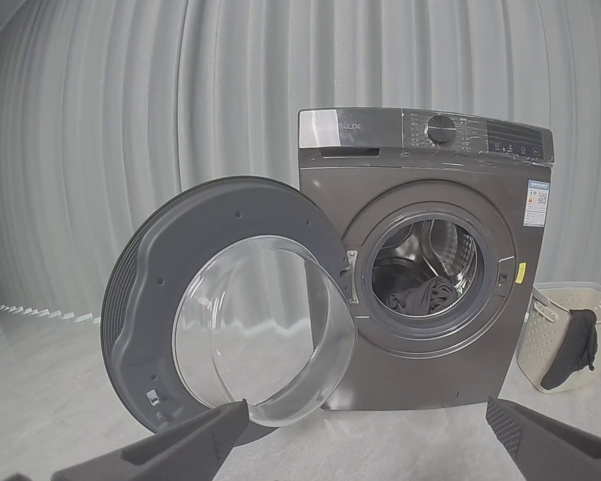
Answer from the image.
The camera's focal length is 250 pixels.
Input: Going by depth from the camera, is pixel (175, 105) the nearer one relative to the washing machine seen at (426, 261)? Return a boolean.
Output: False
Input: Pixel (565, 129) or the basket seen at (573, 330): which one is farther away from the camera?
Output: Pixel (565, 129) is deeper.
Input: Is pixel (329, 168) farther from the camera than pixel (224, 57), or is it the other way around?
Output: Pixel (224, 57) is deeper.
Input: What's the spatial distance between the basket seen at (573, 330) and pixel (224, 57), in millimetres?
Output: I get 1640 mm.
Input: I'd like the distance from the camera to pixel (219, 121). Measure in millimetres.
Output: Close to 1076 mm.
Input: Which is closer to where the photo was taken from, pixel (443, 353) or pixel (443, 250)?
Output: I'd say pixel (443, 353).
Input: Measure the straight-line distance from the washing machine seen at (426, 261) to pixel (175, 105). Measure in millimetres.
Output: Looks like 1251 mm.
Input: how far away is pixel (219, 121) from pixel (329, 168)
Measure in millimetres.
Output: Around 778 mm.
